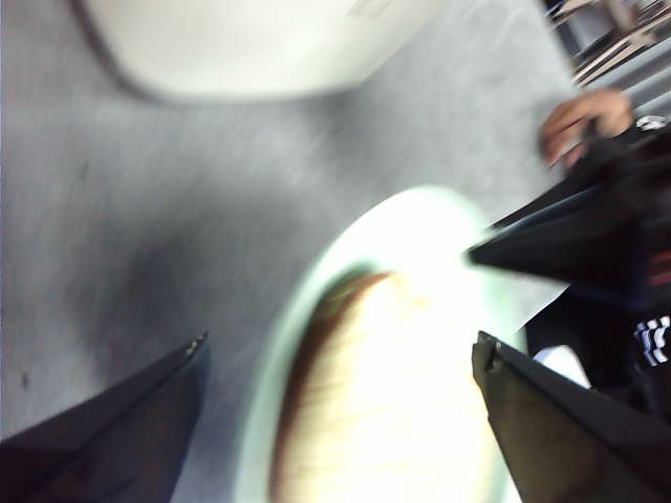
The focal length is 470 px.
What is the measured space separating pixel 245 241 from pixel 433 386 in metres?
0.20

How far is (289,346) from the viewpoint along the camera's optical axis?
14.6 cm

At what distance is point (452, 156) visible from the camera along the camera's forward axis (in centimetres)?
54.4

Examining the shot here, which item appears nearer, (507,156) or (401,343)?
(401,343)

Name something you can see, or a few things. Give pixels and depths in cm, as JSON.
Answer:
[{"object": "bread", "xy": [389, 418], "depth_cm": 15.8}]

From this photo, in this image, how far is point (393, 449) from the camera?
15.9cm

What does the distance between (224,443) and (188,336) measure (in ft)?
0.23

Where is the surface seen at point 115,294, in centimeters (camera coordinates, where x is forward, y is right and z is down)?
(28.2, -13.4, 2.6)

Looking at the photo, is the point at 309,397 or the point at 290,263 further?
the point at 290,263

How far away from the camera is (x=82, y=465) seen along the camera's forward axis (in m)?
0.08

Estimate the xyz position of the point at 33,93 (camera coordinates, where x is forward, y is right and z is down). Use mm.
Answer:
(289, -188, -96)

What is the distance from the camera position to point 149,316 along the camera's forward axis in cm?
29.0

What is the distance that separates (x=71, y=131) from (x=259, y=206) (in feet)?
0.42

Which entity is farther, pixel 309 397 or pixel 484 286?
pixel 484 286

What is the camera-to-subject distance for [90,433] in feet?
0.27

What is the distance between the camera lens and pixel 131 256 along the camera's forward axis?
29.5 cm

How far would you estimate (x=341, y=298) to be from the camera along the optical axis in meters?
0.15

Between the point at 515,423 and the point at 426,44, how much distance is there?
56.0 centimetres
